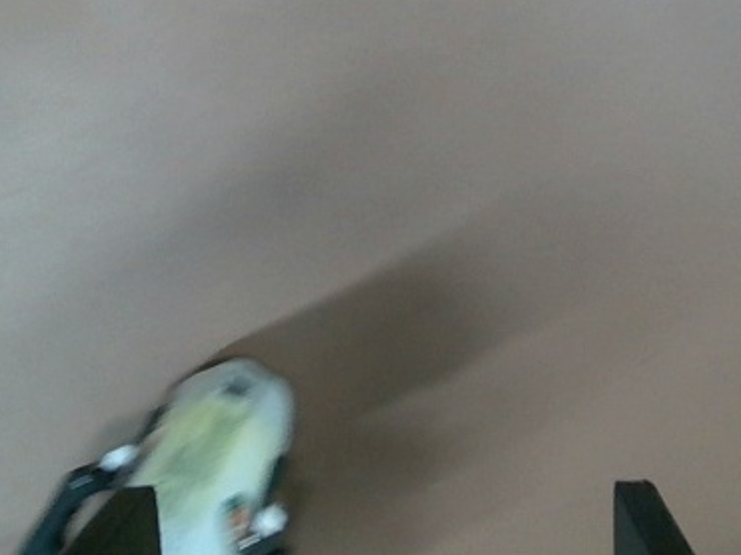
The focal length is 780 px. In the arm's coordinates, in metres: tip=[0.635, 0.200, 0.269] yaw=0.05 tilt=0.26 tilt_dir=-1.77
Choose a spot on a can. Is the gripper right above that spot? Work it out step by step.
Can: pixel (208, 504)
Spot straight below the gripper: (445, 143)
Error right in the picture: about -0.107 m
Error up in the picture: about -0.143 m
Picture right, in the arm's axes = (cos(yaw), sin(yaw)) = (cos(0.05), sin(0.05)) = (0.999, 0.050)
Picture up, in the arm's axes = (-sin(yaw), cos(yaw)) = (-0.050, 0.999)
Move = error right * picture right + error up * picture up = -0.107 * (0.999, 0.050) + (-0.143) * (-0.050, 0.999) = (-0.100, -0.148) m
New position = tip + move = (0.635, 0.200) + (-0.100, -0.148) = (0.535, 0.052) m
Distance to move = sqrt((-0.100)^2 + (-0.148)^2) = 0.179 m
Lined up (within 0.02 m)? 0.179 >= 0.02, so no
